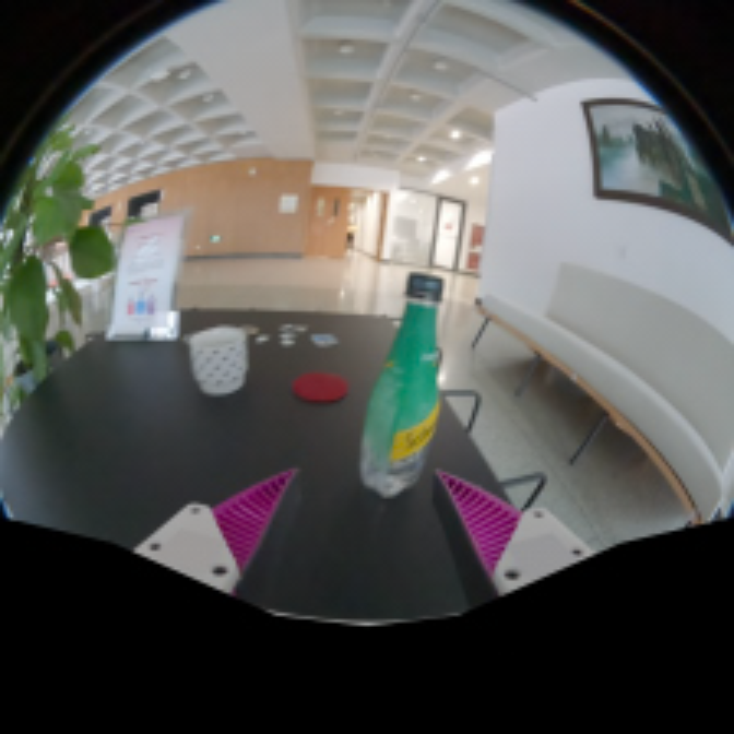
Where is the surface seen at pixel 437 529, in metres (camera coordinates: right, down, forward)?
(0.067, 0.157, 0.238)

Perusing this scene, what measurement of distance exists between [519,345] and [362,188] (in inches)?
227.98

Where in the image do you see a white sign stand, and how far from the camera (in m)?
[145,283], 0.525 m

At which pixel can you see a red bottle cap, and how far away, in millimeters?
(322, 388), 457 millimeters

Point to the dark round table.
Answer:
(198, 460)

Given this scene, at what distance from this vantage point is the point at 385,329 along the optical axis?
0.793 meters

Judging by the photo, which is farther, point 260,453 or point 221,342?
point 221,342

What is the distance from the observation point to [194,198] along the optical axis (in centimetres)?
521.6

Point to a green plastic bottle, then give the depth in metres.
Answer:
[404,394], 0.226 metres

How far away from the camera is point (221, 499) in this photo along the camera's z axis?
0.760 feet

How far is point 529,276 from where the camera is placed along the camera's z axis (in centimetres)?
236.6

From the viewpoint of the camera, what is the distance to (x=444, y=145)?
4403 mm

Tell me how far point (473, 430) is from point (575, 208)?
212.2 centimetres

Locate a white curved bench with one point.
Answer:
(624, 345)

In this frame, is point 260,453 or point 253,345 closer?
point 260,453

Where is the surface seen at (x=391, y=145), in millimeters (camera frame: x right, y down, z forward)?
(538, -4872, 4916)

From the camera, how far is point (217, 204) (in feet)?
17.794

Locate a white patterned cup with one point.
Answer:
(221,358)

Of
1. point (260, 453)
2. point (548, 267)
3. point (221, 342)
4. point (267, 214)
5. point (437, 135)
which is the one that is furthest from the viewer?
point (267, 214)

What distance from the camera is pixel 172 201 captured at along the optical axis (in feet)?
16.639

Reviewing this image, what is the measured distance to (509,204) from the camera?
258.0 centimetres

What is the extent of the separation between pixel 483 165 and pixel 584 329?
4854 millimetres

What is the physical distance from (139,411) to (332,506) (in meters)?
0.317
